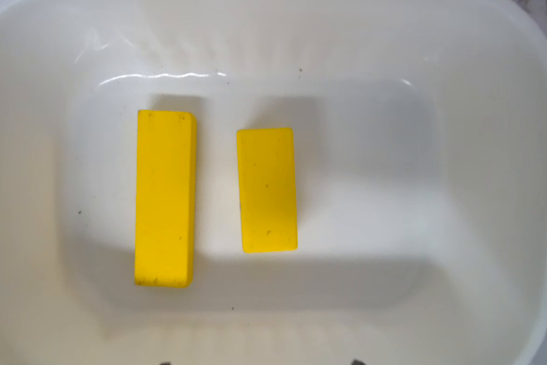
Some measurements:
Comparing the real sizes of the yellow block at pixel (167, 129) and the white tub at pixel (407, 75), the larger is the white tub.
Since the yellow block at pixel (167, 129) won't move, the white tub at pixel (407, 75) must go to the left in the image to meet it.
